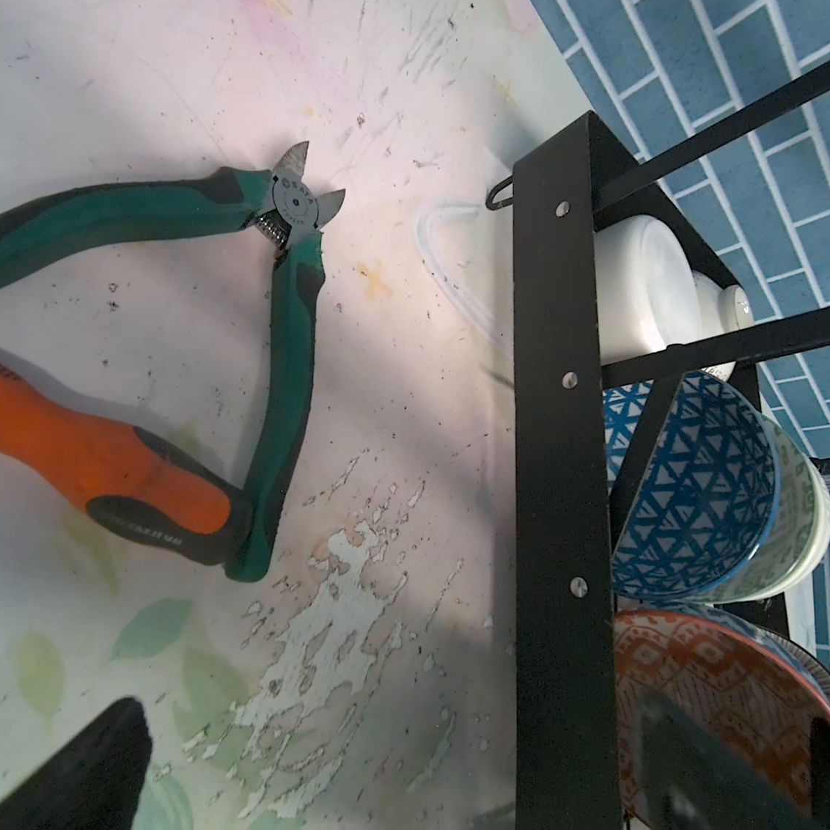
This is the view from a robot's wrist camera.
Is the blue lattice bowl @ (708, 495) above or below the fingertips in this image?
above
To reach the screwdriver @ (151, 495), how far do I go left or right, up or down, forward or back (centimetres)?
left by 6.7, up by 0.6 and forward by 6.2
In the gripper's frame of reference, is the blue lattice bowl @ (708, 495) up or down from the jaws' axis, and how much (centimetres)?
down by 4.6
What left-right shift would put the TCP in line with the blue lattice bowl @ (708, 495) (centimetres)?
right by 16.0
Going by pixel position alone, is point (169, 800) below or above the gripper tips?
below
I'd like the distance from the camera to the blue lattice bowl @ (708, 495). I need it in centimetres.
24.0
